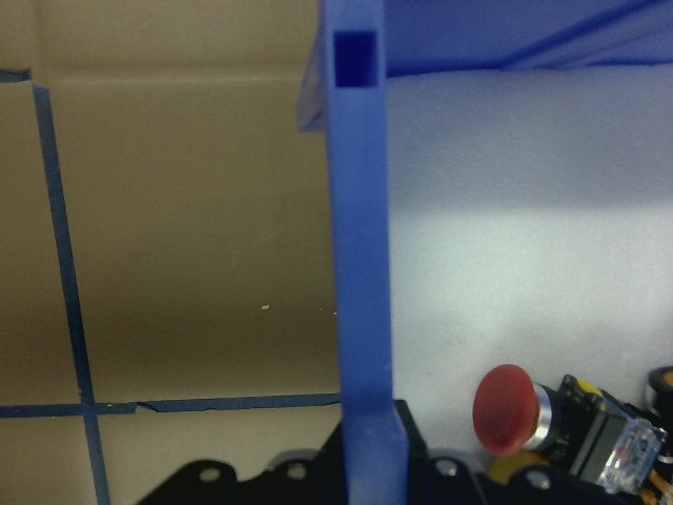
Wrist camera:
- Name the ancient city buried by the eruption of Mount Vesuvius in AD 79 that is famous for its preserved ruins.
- Pompeii
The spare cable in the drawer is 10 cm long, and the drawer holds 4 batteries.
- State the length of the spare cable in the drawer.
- 10 cm
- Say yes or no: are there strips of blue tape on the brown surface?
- Yes, there are strips of blue tape on the brown surface.
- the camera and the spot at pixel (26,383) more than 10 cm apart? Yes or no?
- yes
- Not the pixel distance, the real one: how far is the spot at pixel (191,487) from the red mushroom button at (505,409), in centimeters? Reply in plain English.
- The distance from the spot at pixel (191,487) to the red mushroom button at (505,409) is 16.5 cm.
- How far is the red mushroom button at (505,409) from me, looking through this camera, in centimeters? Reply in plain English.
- The distance between the lens and the red mushroom button at (505,409) is 22.7 cm.
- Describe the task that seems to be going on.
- The gripper seems to be picking up or sorting switch parts on a work surface.
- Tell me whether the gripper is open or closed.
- The gripper looks closed.
